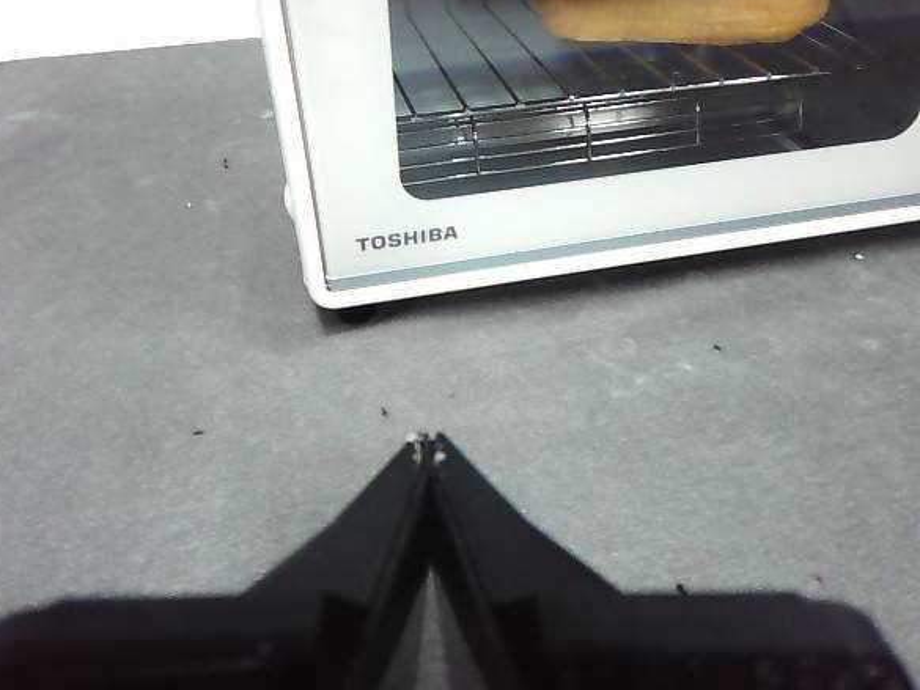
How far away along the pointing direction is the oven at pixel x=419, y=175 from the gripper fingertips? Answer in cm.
16 cm.

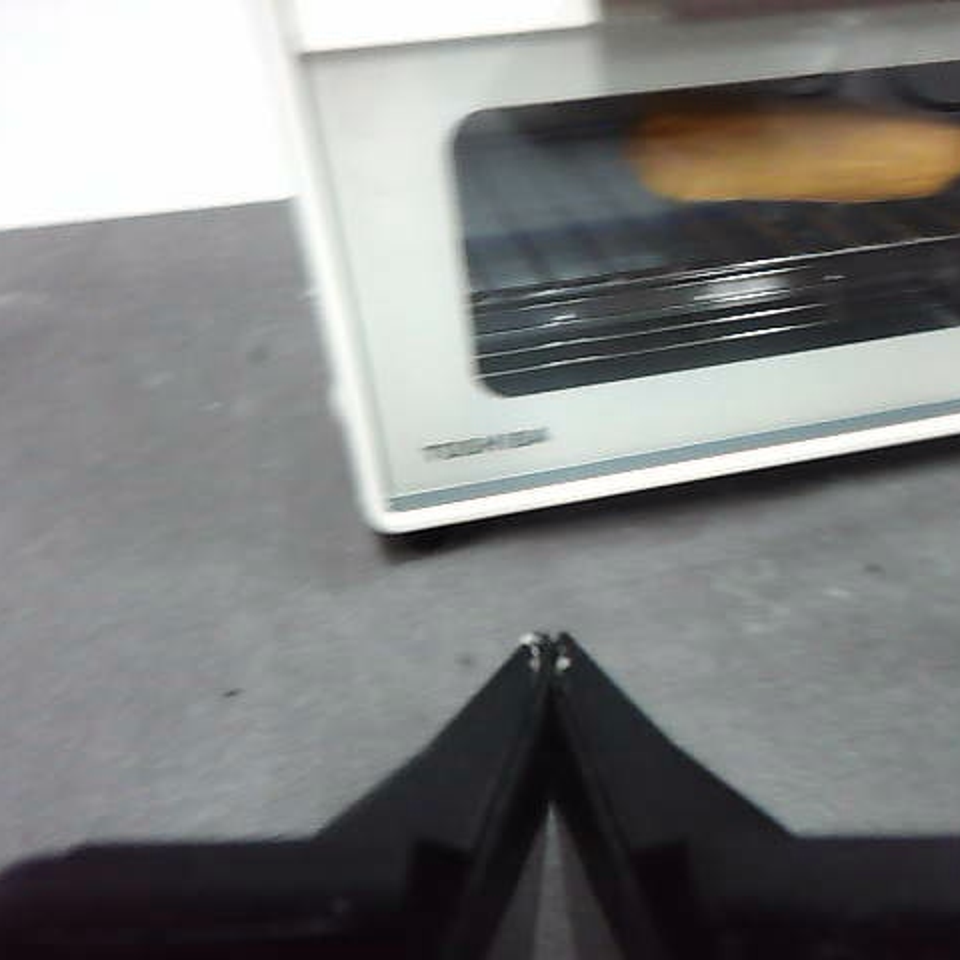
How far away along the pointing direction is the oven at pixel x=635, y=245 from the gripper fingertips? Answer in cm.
17 cm.

